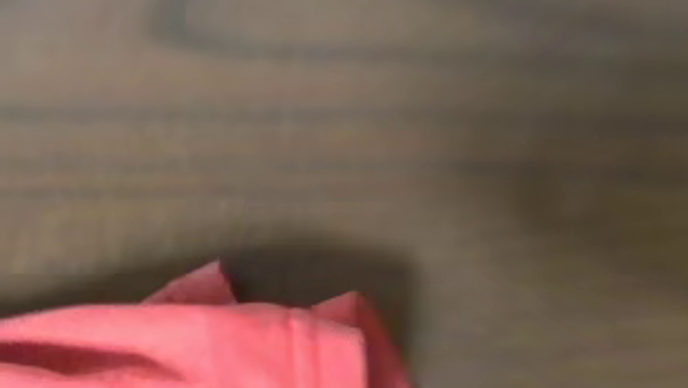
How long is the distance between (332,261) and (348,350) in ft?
0.157

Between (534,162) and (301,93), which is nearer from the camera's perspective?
(534,162)

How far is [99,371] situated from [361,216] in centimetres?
9.0

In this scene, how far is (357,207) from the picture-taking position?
0.229m

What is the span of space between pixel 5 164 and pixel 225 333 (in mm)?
127

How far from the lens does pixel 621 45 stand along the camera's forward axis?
0.226 metres

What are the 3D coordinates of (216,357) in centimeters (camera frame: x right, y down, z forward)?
(-3.3, 4.2, 18.5)

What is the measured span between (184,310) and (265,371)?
0.092 feet

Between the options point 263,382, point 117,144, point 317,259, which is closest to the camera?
point 263,382

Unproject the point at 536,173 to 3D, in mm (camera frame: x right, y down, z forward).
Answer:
(58, -6, 221)

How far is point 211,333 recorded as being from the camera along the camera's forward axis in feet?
0.612

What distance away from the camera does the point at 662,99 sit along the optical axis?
219 mm

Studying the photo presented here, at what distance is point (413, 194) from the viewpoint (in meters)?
0.227

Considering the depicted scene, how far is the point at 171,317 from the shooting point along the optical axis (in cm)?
19.2

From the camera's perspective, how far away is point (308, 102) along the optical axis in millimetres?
243

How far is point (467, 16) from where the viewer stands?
0.239 meters

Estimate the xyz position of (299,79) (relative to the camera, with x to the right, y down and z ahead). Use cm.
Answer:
(-1.5, -3.8, 24.5)

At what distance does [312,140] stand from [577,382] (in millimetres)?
109

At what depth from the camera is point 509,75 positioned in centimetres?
23.1

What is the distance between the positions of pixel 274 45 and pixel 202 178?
0.051m

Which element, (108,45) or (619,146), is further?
(108,45)

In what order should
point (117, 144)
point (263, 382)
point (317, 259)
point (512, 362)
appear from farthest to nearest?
point (117, 144) > point (317, 259) > point (512, 362) > point (263, 382)

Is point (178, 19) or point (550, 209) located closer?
point (550, 209)
